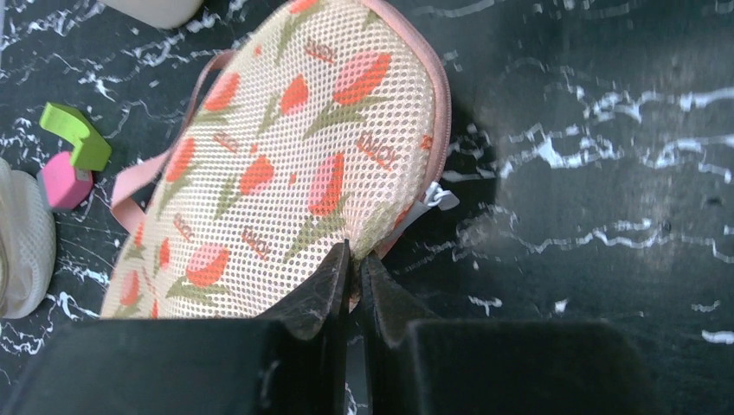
> To grasp the pink block @ (x=62, y=177), what opening width is needed?
(A) 0.019 metres
(B) 0.030 metres
(C) 0.047 metres
(D) 0.075 metres
(C) 0.047 metres
> Roughly how far is the pink block @ (x=62, y=177) from the green block @ (x=78, y=134) in the actual scene?
(A) 0.066 metres
(B) 0.043 metres
(B) 0.043 metres
> Camera-to-green block @ (x=78, y=134) range?
(A) 0.346 metres
(B) 1.655 metres
(C) 0.757 metres
(A) 0.346 metres
